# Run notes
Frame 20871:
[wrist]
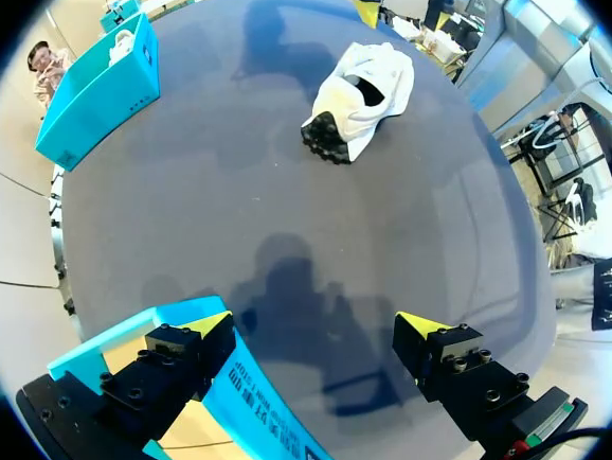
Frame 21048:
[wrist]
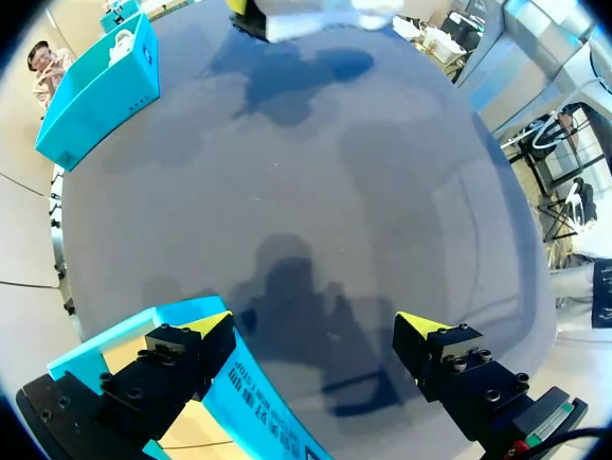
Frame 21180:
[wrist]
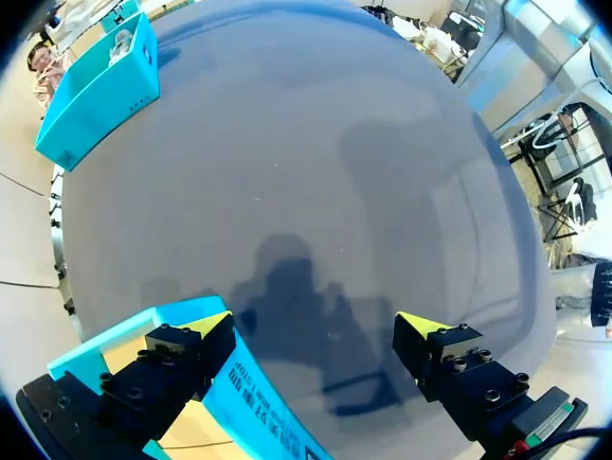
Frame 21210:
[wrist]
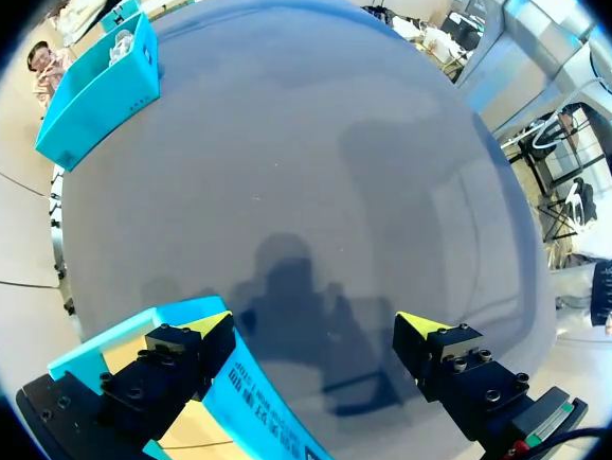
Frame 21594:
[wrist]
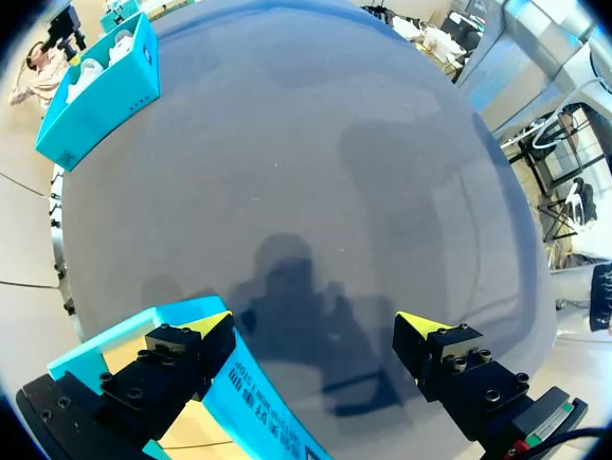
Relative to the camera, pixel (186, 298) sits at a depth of 263 millimeters.
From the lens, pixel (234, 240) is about 282 millimeters away.
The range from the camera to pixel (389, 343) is 264 millimeters.
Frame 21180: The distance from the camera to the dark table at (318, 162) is 310 millimeters.
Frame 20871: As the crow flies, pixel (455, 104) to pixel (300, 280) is 496 millimeters.
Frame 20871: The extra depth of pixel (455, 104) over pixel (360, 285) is 84 millimeters.
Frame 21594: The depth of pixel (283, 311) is 268 millimeters.
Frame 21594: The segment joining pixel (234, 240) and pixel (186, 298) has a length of 106 millimeters.
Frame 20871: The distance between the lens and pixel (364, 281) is 280 millimeters.
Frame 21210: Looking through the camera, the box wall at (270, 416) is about 181 millimeters away.
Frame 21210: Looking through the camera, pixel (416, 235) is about 296 millimeters away.
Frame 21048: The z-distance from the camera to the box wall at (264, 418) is 166 millimeters.
